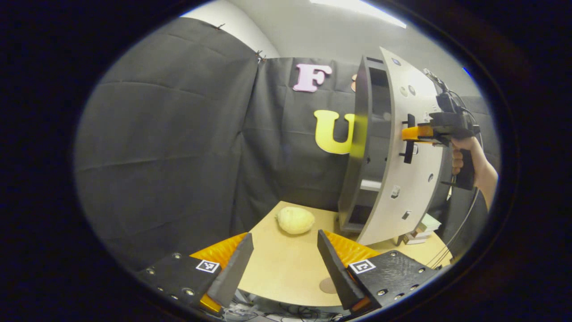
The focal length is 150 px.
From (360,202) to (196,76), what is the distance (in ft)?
3.733

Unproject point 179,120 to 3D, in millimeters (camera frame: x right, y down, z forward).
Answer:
(-467, -221, 476)

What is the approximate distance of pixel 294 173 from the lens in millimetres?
884

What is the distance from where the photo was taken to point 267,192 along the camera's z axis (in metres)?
0.952

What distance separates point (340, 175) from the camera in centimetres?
81.2

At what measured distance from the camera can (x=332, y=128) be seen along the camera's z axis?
809 millimetres

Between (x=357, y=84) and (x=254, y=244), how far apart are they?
0.973 meters

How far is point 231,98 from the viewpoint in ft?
2.435

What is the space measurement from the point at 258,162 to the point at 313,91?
675 mm

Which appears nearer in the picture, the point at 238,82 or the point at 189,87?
the point at 189,87

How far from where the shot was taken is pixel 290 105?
2.847 ft

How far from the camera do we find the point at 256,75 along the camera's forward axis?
0.883m

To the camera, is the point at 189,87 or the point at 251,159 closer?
the point at 189,87

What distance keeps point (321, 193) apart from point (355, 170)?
15.60 inches

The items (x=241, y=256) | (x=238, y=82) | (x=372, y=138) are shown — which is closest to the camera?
(x=241, y=256)

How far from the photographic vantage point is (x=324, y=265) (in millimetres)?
382

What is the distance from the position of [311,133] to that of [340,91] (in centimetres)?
41.6

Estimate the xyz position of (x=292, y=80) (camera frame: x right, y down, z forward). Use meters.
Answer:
(0.049, -0.678, 0.863)

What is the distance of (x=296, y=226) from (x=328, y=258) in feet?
1.606

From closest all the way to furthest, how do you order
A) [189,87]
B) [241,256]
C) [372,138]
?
[241,256]
[189,87]
[372,138]

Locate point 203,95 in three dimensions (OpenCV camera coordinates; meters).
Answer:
(-0.414, -0.393, 0.562)

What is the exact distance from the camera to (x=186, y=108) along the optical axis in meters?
0.494

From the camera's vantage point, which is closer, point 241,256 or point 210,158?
point 241,256
